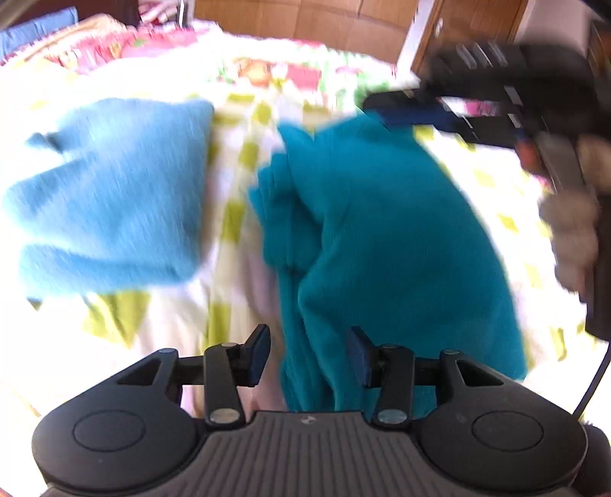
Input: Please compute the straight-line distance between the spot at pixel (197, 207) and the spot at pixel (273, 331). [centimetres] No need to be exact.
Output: Somewhere around 12 centimetres.
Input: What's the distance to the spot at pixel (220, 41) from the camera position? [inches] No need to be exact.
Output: Its depth is about 30 inches.
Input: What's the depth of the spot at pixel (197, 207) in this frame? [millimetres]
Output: The camera is 222 millimetres from the spot at pixel (197, 207).
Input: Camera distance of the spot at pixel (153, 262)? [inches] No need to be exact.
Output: I'd estimate 7 inches.
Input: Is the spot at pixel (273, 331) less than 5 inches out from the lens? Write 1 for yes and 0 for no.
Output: 0
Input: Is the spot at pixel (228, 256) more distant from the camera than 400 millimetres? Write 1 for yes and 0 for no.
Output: 0
